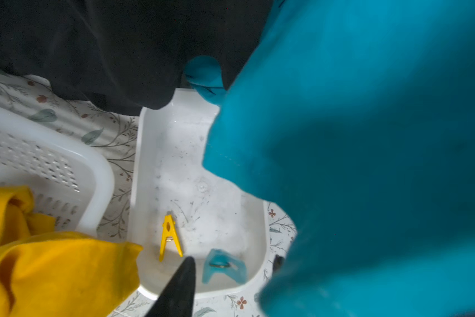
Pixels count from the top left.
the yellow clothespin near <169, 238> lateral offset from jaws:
Left by 0.10 m.
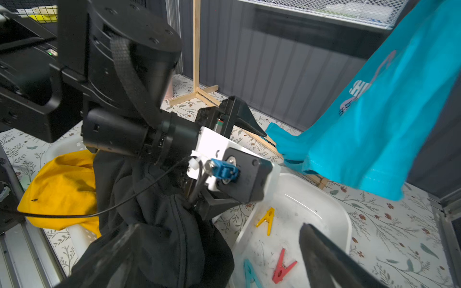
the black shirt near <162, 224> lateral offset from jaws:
Left by 0.08 m.
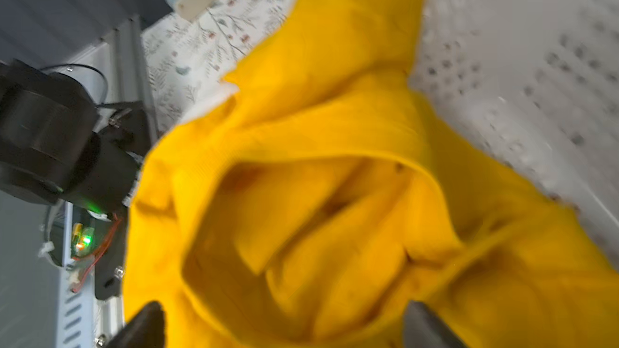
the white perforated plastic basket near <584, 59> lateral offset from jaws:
Right by 0.17 m.
